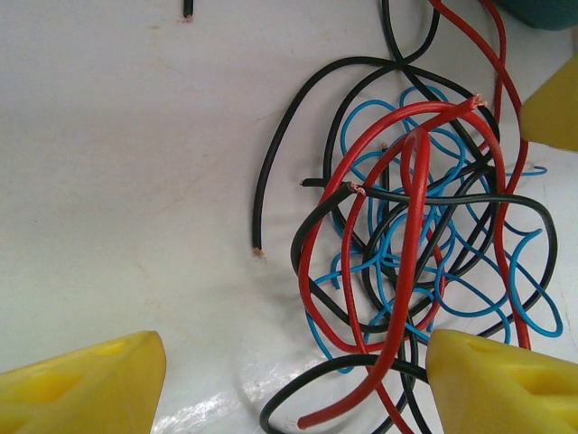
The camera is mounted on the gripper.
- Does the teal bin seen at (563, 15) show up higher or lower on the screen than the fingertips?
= higher
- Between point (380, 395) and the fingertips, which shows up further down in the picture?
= point (380, 395)
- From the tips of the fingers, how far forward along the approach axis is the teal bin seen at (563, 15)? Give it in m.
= 0.172
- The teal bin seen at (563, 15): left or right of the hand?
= right
